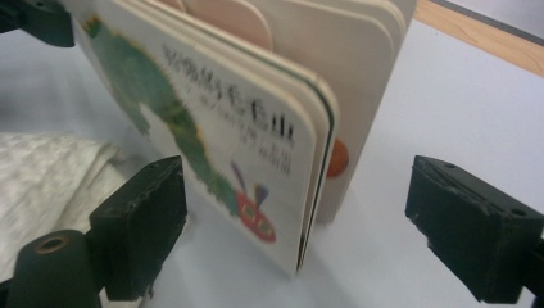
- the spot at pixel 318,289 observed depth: 0.15 m
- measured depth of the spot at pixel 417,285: 0.15 m
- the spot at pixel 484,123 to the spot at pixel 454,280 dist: 0.13 m
